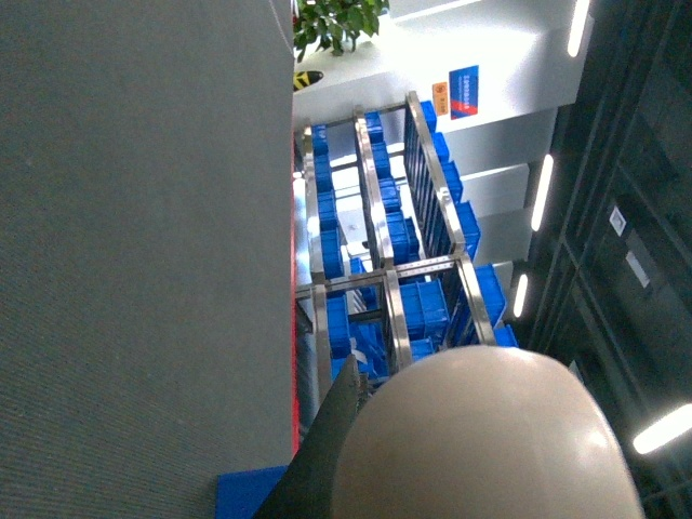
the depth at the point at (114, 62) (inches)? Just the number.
13.8
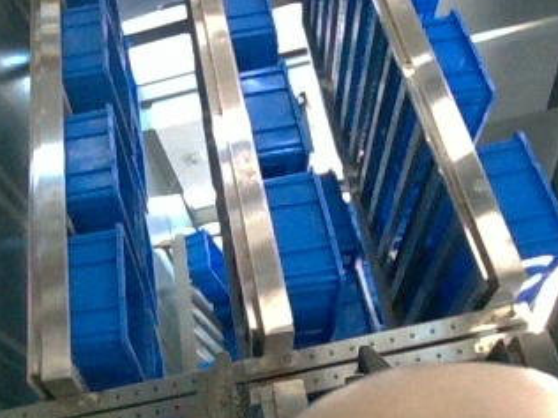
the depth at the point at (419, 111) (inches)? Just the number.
74.6
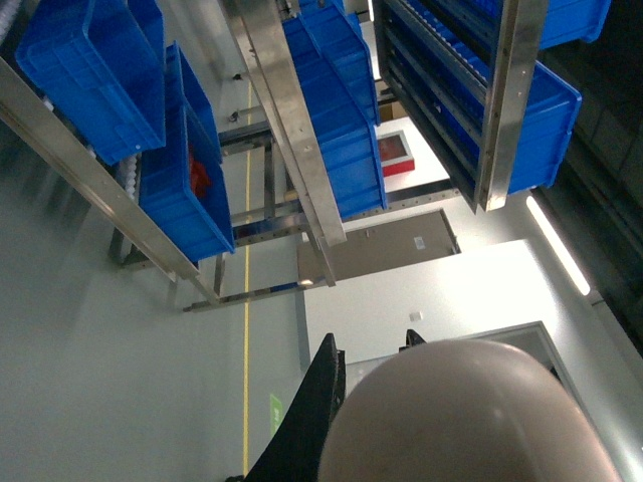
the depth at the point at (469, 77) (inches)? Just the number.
46.5
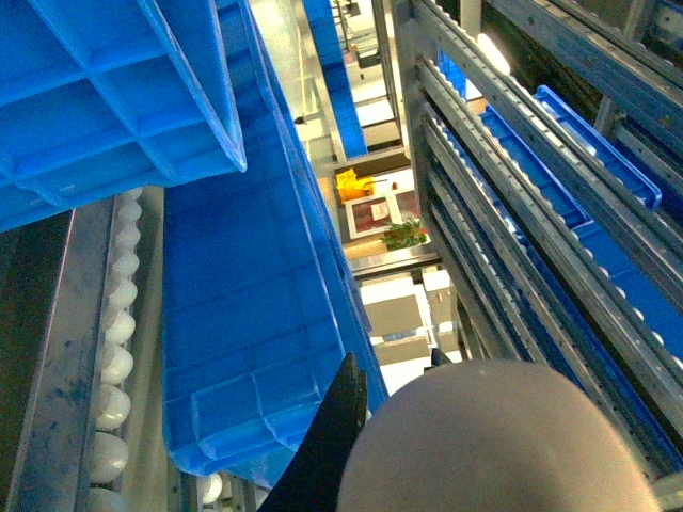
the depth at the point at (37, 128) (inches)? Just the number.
5.6
